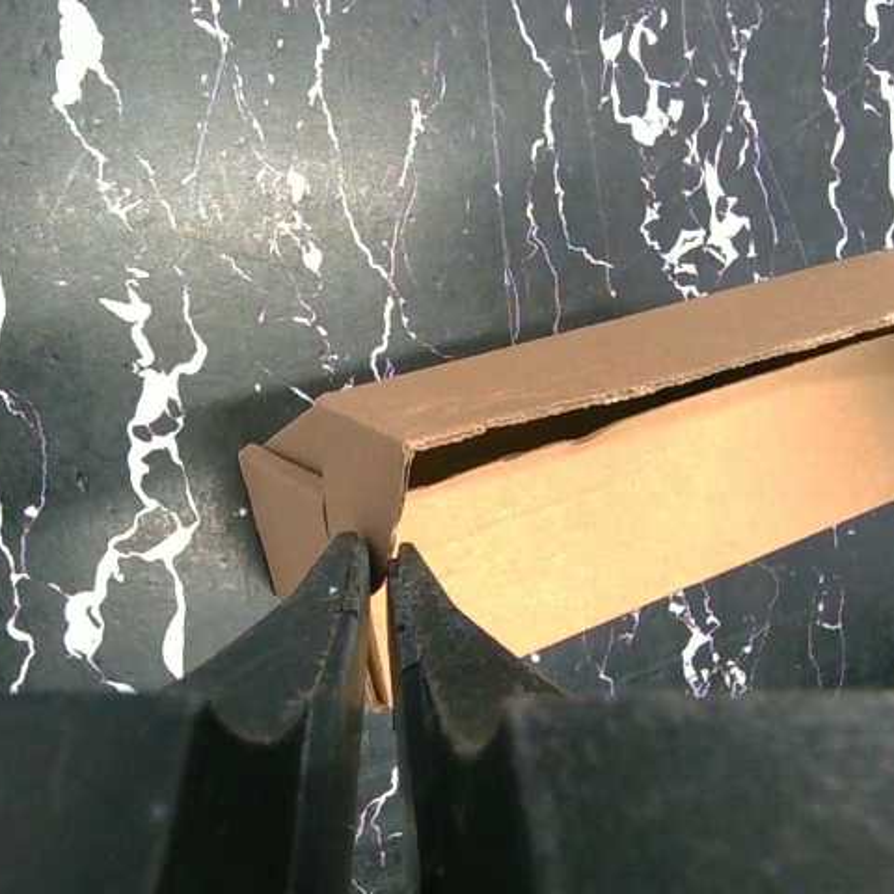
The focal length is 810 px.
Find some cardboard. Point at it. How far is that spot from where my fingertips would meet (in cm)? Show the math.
Where the fingertips would meet: at (375, 551), depth ≈ 14.9 cm
Cardboard: at (596, 460), depth ≈ 18.7 cm
Forward = object depth - fingertip depth = 18.7 - 14.9 = 3.8 cm
Right of the fingertips ≈ 5.1 cm
Down from the fingertips ≈ -1.6 cm
Straight-line distance = √(forward² + right² + down²) = √(3.8² + 5.1² + (-1.6)²) = 6.6 cm
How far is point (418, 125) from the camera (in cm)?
25.4
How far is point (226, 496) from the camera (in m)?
0.25
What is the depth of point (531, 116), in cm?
26.9
